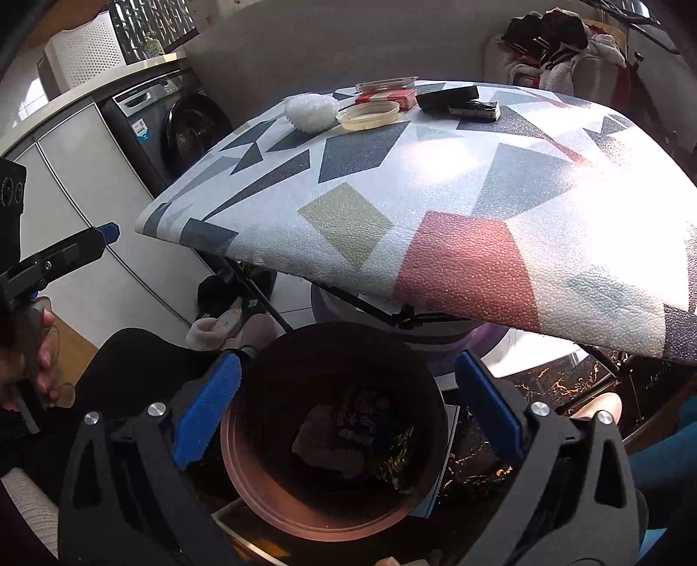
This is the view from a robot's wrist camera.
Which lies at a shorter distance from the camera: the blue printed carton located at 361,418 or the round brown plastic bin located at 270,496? round brown plastic bin
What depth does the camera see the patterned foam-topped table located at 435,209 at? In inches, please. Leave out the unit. 6.8
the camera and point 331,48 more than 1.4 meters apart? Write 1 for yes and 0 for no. 0
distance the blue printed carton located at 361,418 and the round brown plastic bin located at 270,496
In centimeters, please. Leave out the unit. 18.8
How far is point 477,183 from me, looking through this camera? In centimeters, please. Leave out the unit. 17.9
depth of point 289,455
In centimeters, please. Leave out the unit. 32.9
